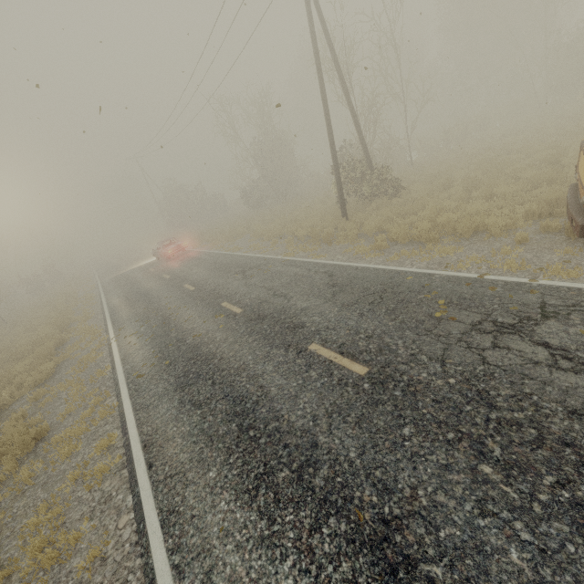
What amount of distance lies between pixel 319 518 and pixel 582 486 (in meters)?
2.50

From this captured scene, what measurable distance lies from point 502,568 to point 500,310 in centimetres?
383

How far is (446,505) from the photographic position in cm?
289

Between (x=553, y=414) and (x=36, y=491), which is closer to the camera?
(x=553, y=414)

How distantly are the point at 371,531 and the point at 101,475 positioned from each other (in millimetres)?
4900

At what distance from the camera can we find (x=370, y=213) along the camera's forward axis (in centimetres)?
1484

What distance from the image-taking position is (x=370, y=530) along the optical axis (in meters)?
2.94

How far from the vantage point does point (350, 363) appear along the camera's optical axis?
515 cm

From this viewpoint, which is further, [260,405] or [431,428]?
[260,405]

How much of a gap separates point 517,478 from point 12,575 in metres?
6.77

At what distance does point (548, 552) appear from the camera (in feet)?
7.79

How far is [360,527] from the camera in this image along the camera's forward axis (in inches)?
118

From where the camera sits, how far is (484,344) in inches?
177

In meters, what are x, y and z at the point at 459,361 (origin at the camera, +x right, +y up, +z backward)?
(2.50, -1.04, -4.37)

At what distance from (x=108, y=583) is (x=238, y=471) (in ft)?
6.41

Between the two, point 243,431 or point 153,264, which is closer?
point 243,431

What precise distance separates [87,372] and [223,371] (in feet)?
20.8

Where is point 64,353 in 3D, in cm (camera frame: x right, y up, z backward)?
(-961, -260, -1233)

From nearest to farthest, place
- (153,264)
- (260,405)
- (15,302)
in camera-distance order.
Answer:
(260,405) < (153,264) < (15,302)

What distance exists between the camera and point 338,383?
4844 millimetres

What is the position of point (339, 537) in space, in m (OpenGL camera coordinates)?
(0.49, -2.52, -3.00)

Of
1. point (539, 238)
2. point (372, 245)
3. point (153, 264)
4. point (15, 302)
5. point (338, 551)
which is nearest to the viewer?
point (338, 551)

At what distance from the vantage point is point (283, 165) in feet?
89.2
